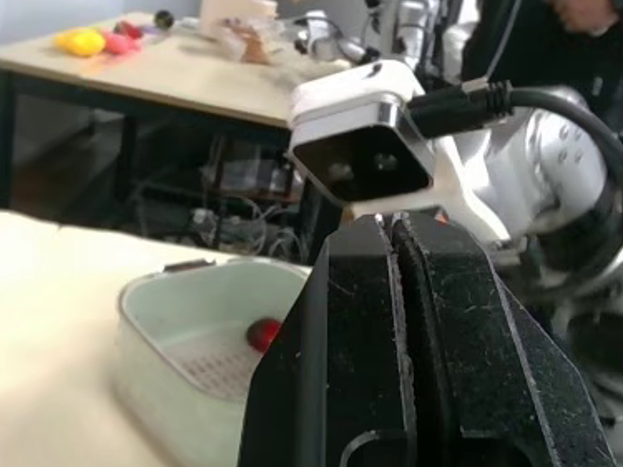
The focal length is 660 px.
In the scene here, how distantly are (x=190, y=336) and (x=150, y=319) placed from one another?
0.130 feet

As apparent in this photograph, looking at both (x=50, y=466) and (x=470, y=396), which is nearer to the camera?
(x=470, y=396)

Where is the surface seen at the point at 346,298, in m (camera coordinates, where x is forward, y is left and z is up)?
(0.070, -0.004, -0.007)

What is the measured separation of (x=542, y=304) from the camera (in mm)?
334

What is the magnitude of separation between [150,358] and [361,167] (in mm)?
230

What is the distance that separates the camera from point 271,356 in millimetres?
70

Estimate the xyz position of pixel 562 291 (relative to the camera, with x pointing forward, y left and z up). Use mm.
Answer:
(329, -127, -29)

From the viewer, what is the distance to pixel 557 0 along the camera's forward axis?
95.2cm

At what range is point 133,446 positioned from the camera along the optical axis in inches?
16.24

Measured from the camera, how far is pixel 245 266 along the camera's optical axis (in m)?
0.514

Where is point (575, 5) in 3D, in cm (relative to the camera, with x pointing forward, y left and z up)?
(93.8, -39.3, 33.9)

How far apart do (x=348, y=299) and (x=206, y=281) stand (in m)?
0.439

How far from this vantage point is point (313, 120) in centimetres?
21.6

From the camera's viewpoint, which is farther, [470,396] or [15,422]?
[15,422]

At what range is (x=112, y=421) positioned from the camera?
42.9 cm

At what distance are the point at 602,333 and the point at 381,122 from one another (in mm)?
220

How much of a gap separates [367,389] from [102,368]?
44.7 centimetres

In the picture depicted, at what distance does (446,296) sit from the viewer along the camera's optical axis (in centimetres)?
7.0

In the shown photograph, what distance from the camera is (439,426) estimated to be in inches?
2.35

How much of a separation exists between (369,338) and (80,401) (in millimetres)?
419
